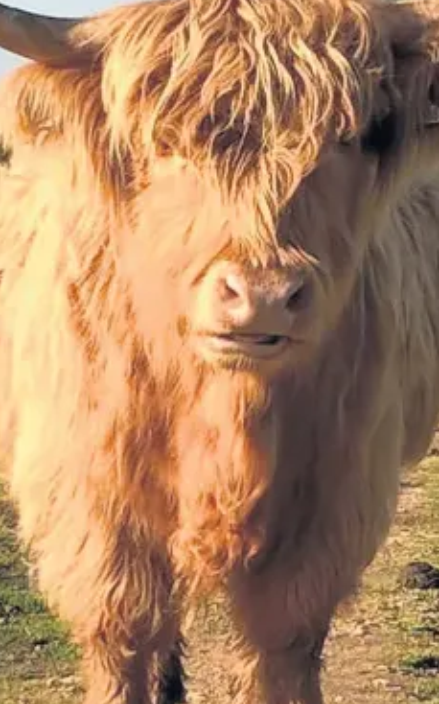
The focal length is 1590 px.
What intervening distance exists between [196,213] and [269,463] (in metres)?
0.56

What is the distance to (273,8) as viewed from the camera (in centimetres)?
314

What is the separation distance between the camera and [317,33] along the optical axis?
10.2 ft

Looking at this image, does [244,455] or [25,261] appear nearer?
[244,455]

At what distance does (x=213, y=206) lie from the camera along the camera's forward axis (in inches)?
116

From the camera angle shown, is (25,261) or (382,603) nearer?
(25,261)

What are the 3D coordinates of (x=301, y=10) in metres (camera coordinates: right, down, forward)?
(0.16, -0.67, 3.14)

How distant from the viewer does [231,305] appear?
280cm

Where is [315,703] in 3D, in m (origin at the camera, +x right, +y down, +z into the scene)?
(0.22, 0.80, 3.59)

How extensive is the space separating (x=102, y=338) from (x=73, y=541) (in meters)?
0.48

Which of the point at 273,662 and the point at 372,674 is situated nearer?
the point at 273,662

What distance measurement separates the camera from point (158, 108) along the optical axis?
3043 millimetres

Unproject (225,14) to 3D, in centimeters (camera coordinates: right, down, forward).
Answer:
(1, -66, 310)

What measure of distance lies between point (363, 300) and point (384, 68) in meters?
0.51

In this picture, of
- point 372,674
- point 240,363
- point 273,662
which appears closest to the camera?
point 240,363

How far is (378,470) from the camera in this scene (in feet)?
11.7

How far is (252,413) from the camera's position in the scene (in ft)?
10.4

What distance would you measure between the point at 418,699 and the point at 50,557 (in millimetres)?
1515

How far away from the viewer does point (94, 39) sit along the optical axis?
316 centimetres

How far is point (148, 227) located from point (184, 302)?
17 cm

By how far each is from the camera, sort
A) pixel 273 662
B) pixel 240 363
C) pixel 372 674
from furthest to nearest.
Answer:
pixel 372 674 > pixel 273 662 > pixel 240 363

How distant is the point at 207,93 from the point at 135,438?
756mm

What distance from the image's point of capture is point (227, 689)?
4.75m
